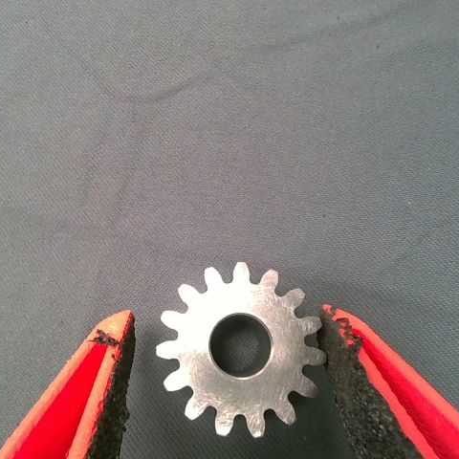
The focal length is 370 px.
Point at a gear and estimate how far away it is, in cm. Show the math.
Position in the image: (247, 396)
Endpoints: (189, 418), (279, 297)
Span in pixels = √((279 - 189)² + (418 - 297)²) = 151 px
Physical span ≈ 3.5 cm
Depth = focal length × physical span / span in pixels = 370 × 3.5 / 151 = 8.6 cm
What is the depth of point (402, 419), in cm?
6.1
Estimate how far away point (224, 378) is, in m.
0.09
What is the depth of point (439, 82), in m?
0.14
